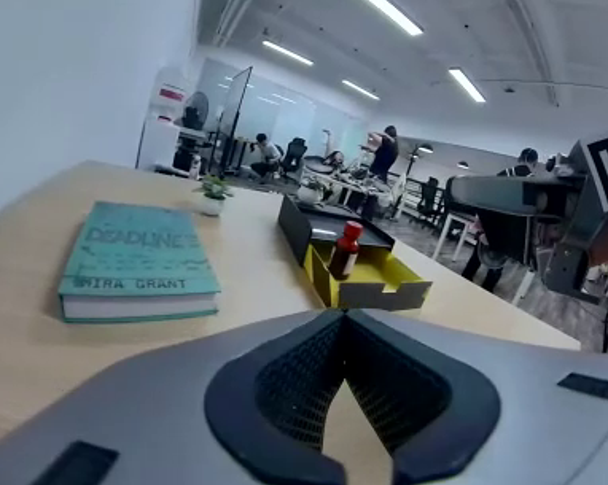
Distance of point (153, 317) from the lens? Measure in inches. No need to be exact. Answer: 10 in.
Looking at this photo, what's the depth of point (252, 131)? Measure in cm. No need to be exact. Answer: 525 cm.
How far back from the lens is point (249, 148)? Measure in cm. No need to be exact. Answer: 546 cm.
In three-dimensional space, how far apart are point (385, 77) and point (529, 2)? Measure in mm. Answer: 4235 mm.
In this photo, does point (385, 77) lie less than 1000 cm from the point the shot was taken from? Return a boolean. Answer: True
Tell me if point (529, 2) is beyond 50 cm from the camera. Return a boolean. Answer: True
